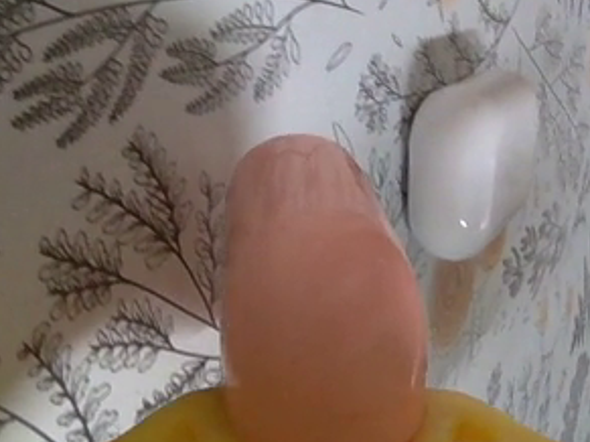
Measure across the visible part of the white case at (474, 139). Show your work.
Physical size ≈ 4.6 cm
Endpoints: (474, 76), (474, 256)
Apparent size = 256 - 76 = 180 px
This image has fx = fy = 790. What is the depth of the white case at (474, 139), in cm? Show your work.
Depth = focal length · physical size / apparent size = 790 · 4.6 / 180 = 20.2 cm
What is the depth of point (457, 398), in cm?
8.3
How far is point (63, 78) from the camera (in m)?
0.10
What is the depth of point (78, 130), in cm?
10.2
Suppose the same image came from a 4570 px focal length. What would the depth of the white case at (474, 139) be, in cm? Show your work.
Depth = focal length · physical size / apparent size = 4570 · 4.6 / 180 = 116.8 cm
